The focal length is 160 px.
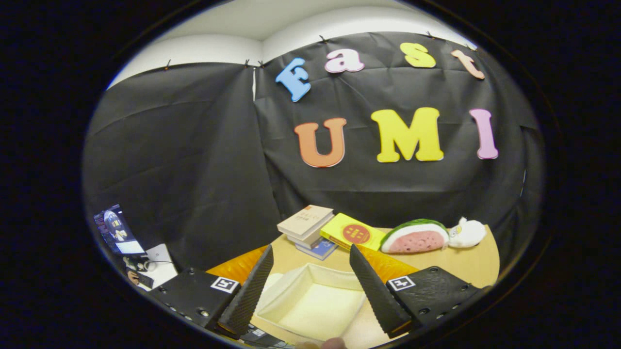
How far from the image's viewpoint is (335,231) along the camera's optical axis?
626mm

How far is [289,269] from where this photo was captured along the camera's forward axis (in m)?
0.525

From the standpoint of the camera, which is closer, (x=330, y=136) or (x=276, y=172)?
(x=330, y=136)

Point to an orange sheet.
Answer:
(243,264)

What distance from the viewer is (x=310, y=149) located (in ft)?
3.156

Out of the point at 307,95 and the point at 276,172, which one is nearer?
the point at 307,95

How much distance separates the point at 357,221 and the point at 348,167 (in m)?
0.353

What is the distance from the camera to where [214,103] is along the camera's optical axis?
735mm

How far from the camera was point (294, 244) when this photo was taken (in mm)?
706

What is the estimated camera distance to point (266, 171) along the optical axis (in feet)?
3.528

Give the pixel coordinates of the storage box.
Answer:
(315, 300)

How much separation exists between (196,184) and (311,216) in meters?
0.696

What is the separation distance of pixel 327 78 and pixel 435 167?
863 millimetres

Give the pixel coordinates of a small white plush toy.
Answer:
[468,232]

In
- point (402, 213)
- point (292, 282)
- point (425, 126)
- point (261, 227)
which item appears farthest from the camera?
point (261, 227)

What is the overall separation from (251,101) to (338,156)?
2.557ft

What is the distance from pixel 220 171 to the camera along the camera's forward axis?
2.727ft

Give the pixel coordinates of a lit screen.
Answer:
[116, 232]

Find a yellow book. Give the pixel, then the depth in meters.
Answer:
(351, 231), 0.631 meters

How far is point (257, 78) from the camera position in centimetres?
92.7

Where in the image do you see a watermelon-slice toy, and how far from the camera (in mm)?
(415, 238), 468 mm

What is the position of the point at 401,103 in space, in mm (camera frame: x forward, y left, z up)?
(633, -449, 438)

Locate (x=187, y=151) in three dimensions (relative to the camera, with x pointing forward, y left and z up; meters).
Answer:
(0.661, 0.733, 0.168)
